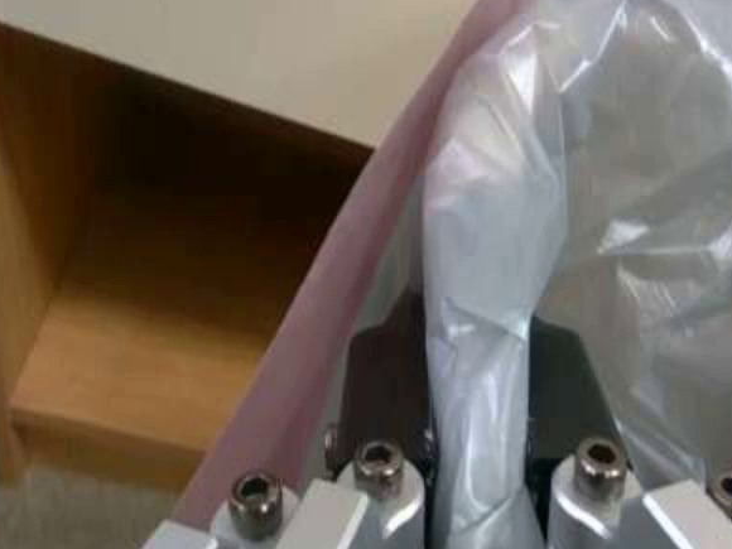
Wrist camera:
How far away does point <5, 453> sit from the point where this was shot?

I'd estimate 423 mm.

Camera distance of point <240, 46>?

About 273 mm.

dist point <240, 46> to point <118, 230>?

About 282 mm apart.

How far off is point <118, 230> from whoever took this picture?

Looks like 509 mm.

